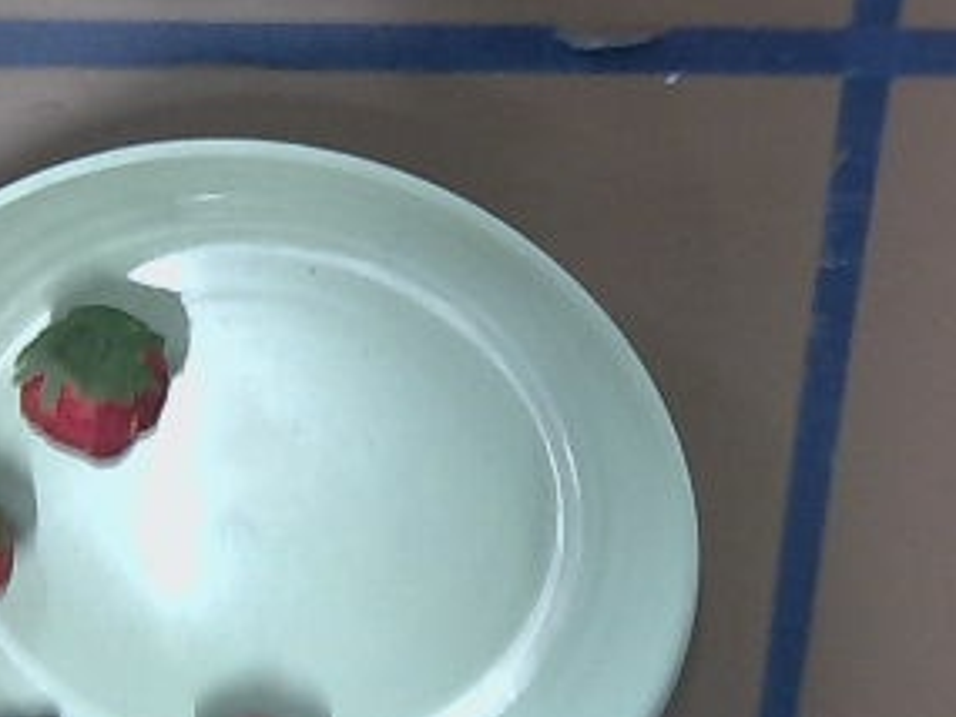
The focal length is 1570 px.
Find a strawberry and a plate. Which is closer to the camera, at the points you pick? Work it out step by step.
Strawberry: pixel (95, 373), depth ≈ 31.5 cm
Plate: pixel (400, 517), depth ≈ 35.8 cm
Comparison: 31.5 < 35.8
Closer to the camera: strawberry
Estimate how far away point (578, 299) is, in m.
0.314
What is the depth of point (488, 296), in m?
0.328
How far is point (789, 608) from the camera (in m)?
0.374
